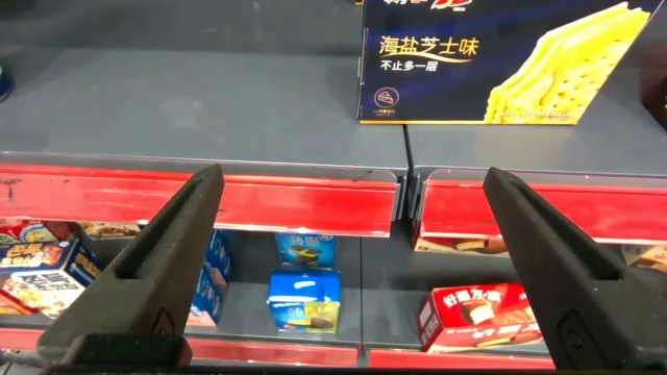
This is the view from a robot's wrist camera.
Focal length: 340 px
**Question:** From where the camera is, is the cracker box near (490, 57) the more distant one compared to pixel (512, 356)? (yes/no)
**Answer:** no

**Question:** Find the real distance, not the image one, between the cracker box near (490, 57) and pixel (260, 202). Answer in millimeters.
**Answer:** 171 millimeters

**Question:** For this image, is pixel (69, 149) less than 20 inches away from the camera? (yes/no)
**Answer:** yes

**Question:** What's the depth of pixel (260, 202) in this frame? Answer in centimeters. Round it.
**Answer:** 23 centimeters

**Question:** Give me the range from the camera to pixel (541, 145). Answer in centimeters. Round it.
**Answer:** 23 centimeters

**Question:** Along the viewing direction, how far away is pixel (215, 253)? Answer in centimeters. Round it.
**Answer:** 53 centimeters

